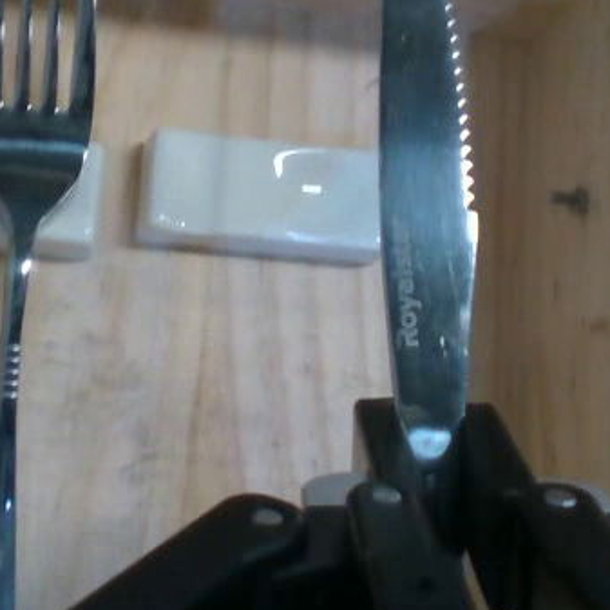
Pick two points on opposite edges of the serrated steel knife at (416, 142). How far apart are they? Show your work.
Physical size ~ 1.4 cm
Opposite edges: (381, 144), (468, 141)
Size in the image = sqrt((468 - 381)**2 + (144 - 141)**2) = 87 px
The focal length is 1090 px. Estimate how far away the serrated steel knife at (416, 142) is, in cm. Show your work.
Depth = focal length * physical size / size in the image = 1090 * 1.4 / 87 = 17.5 cm
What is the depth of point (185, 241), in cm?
33.2
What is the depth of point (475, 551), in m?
0.15
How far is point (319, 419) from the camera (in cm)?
33.6
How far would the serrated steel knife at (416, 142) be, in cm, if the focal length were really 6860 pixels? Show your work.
Depth = focal length * physical size / size in the image = 6860 * 1.4 / 87 = 110.4 cm
